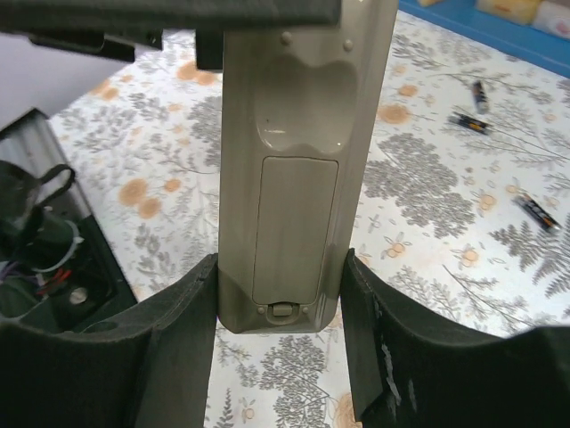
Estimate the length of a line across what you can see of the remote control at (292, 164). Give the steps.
Physical size ≈ 4.6 cm
Edges: (221, 163), (364, 167)
Apparent size = √((364 - 221)² + (167 - 163)²) = 143 px
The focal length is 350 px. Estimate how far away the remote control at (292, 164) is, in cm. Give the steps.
Depth = focal length · physical size / apparent size = 350 · 4.6 / 143 = 11.3 cm
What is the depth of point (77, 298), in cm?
38.0
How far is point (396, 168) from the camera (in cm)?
36.3
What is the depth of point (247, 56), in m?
0.097
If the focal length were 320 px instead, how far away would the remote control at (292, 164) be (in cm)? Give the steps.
Depth = focal length · physical size / apparent size = 320 · 4.6 / 143 = 10.3 cm
